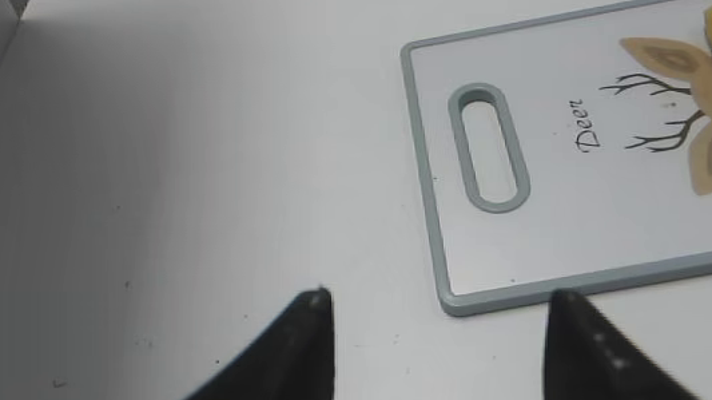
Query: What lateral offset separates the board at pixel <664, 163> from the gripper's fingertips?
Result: right: 142mm
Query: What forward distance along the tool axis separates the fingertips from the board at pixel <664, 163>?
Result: 275mm
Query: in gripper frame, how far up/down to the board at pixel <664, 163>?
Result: down: 69mm
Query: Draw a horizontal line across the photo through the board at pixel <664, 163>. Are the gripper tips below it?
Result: yes
